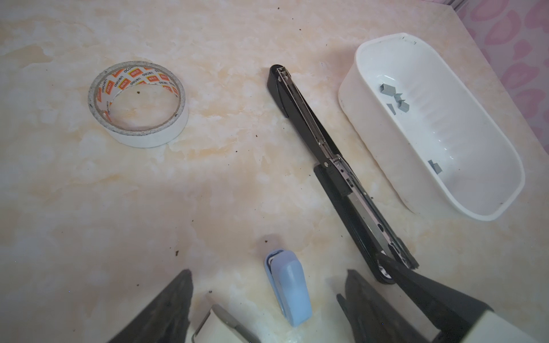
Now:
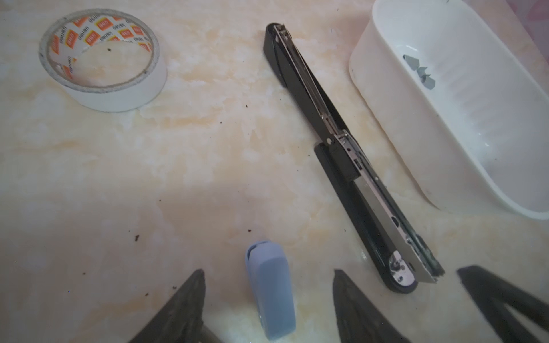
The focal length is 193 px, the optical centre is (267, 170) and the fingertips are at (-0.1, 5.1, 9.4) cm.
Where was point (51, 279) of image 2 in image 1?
[112, 291]
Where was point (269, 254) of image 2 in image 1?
[286, 260]
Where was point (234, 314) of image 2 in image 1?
[258, 309]
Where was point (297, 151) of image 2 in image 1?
[300, 171]
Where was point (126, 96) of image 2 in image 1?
[160, 135]
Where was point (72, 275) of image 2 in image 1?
[128, 287]
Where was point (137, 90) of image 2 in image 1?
[169, 130]
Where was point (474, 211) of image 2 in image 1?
[441, 216]
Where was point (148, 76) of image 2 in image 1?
[178, 118]
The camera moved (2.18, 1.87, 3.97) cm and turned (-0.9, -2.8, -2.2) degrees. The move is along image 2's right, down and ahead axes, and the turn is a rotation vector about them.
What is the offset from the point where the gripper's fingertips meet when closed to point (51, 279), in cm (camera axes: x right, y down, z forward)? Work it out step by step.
Same point in image 1: (112, 291)
Lens distortion: small
With the camera's turn undone = (112, 291) rotated by (0.9, 2.8, 2.2) degrees = (124, 277)
Parallax in x = 124 - 51 = 73 px
Pixels from centre = 124 - 267 = -143 px
Depth = (focal length × move right - pixels from centre × move ahead) / parallax = (193 × 2.18 - (-143) × 3.97) / 73 = (420.74 - (-567.71)) / 73 = 988.45 / 73 = 13.5 cm
Right of the camera ≈ -15.2 cm
Down from the camera ≈ 7.2 cm
Offset = (right, down, depth) - fingertips = (-15.2, 7.2, 13.5) - (-0.1, 5.1, 9.4) = (-15.1, 2.1, 4.1) cm
If I closed now, would that point be between the fingertips? no
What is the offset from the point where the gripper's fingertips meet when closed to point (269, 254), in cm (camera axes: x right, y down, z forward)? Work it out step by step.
Same point in image 1: (286, 260)
Lens distortion: small
With the camera's turn undone = (286, 260) rotated by (0.9, 2.8, 2.2) degrees = (292, 258)
Parallax in x = 292 - 269 = 23 px
Pixels from centre = 292 - 267 = 25 px
Depth = (focal length × move right - pixels from centre × move ahead) / parallax = (193 × 2.18 - 25 × 3.97) / 23 = (420.74 - 99.25) / 23 = 321.49 / 23 = 14.0 cm
Right of the camera ≈ 0.1 cm
Down from the camera ≈ 5.7 cm
Offset = (right, down, depth) - fingertips = (0.1, 5.7, 14.0) - (-0.1, 5.1, 9.4) = (0.2, 0.6, 4.6) cm
If I closed now, would that point be between the fingertips? no
